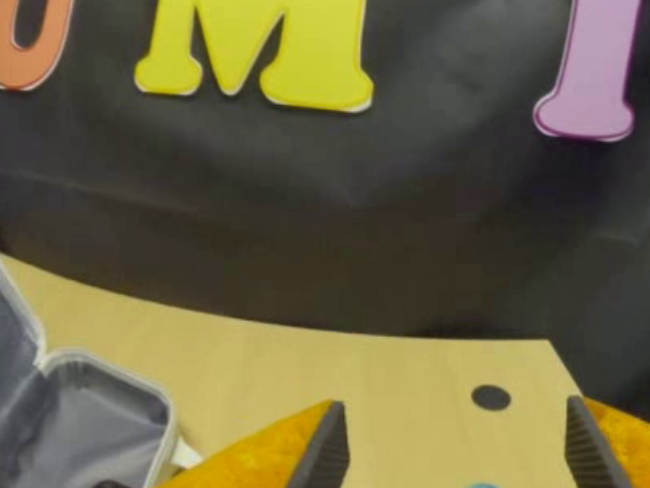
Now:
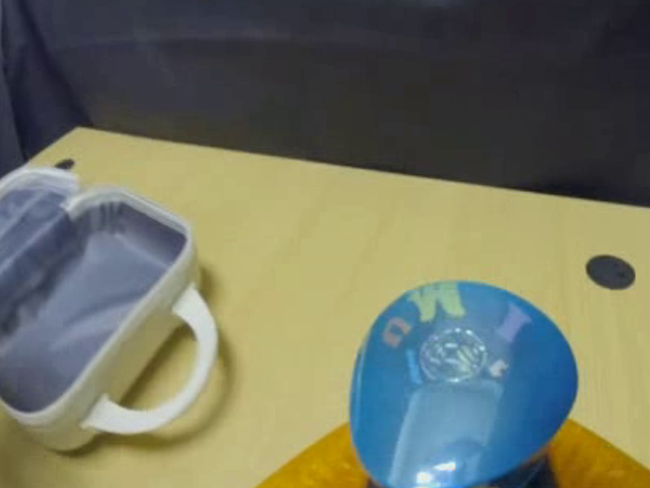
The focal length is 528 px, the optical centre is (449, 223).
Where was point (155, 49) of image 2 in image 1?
[79, 205]
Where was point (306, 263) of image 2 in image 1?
[254, 417]
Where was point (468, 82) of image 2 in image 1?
[366, 253]
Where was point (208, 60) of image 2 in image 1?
[131, 221]
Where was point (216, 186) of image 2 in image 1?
[153, 340]
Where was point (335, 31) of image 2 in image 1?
[251, 207]
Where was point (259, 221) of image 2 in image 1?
[201, 378]
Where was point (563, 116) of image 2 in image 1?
[444, 277]
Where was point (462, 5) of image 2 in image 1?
[363, 190]
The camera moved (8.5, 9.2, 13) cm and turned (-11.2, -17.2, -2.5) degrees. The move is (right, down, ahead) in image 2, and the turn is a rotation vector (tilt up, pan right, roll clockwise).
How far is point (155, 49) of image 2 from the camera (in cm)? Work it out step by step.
In image 1: (79, 205)
Lens distortion: too large to triangulate
Depth ≈ 63.8 cm
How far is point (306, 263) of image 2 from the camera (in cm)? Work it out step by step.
In image 1: (254, 417)
Lens distortion: too large to triangulate
Depth ≈ 52.1 cm
